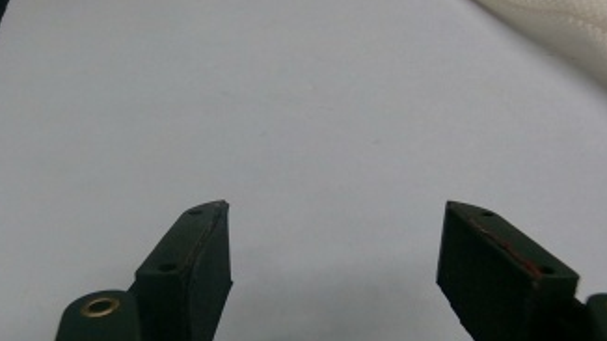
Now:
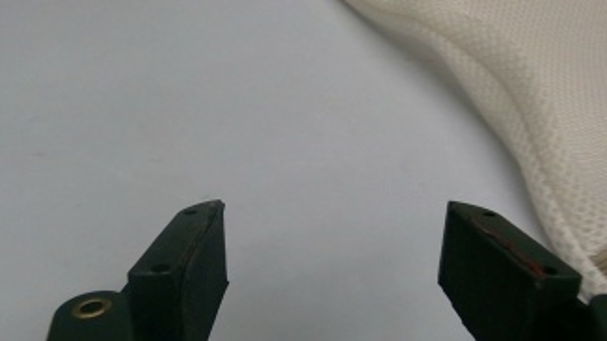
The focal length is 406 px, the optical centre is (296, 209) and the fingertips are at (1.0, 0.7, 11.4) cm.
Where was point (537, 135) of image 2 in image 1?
out of view
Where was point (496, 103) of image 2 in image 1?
out of view
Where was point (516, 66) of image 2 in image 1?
out of view
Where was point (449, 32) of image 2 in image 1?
out of view
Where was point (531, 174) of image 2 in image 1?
out of view
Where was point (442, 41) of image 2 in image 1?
[599, 33]
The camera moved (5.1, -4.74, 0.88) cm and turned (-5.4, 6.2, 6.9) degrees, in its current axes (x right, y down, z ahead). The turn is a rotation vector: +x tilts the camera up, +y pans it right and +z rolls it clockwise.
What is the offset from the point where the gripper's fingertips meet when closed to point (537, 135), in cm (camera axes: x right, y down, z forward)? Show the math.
Match in image 1: out of view, so can't triangulate
Estimated depth ≈ 19.9 cm
Right of the camera = (x - centre x) · depth / focal length = (537 - 296) · 19.9 / 406 = 11.8 cm
Down from the camera = (y - centre y) · depth / focal length = (135 - 209) · 19.9 / 406 = -3.6 cm
From the fingertips = (right, down, depth) - fingertips = (11.8, -3.6, 19.9) - (1.0, 0.7, 11.4) = (10.8, -4.3, 8.5) cm
Is that point where the fingertips would close? no
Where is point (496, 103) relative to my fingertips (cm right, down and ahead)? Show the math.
Match in image 1: out of view, so can't triangulate
Estimated depth ≈ 20.7 cm
Right of the camera = (x - centre x) · depth / focal length = (496 - 296) · 20.7 / 406 = 10.2 cm
Down from the camera = (y - centre y) · depth / focal length = (103 - 209) · 20.7 / 406 = -5.4 cm
From the fingertips = (right, down, depth) - fingertips = (10.2, -5.4, 20.7) - (1.0, 0.7, 11.4) = (9.2, -6.1, 9.3) cm
Is that point where the fingertips would close? no
